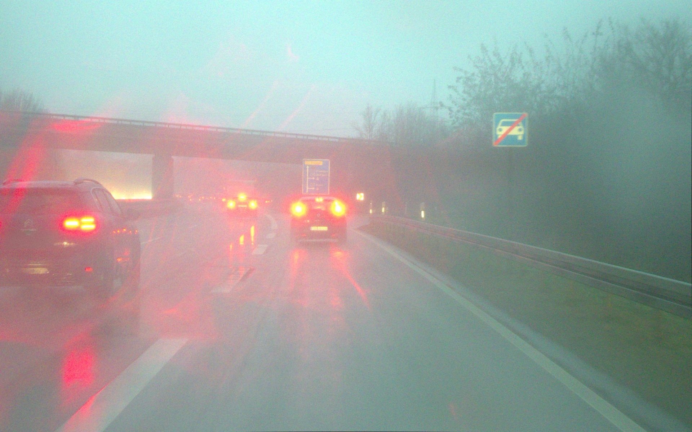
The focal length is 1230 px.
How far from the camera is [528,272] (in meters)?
21.8

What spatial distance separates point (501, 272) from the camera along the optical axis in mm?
21896

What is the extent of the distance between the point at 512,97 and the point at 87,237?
9371 mm

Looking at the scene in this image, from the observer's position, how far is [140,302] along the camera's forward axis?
15.3 metres

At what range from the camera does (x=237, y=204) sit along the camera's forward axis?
229 ft

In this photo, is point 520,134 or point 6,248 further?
point 520,134

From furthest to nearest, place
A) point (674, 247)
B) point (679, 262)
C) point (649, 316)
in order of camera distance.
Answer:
point (674, 247) > point (679, 262) > point (649, 316)

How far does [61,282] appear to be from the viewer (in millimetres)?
14905

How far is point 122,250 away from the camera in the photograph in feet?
49.6

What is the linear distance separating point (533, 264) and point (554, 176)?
1575mm

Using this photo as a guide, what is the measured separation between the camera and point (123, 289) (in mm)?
15184

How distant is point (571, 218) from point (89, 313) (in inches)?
384

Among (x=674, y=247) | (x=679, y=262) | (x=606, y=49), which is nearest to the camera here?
(x=606, y=49)

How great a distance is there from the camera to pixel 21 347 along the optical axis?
1495 cm

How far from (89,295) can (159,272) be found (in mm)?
902

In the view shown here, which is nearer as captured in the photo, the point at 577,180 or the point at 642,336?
the point at 642,336

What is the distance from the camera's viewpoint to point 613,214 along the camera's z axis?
21.6 metres

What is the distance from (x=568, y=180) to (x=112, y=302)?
31.5 ft

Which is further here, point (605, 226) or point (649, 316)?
point (605, 226)

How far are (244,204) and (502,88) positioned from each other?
160ft

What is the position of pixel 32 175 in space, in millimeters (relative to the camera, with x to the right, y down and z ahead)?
(-3758, -433, 14928)

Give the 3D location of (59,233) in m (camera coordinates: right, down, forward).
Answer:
(-3.45, 0.26, 15.01)

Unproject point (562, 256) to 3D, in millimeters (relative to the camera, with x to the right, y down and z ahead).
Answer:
(3846, 776, 21730)
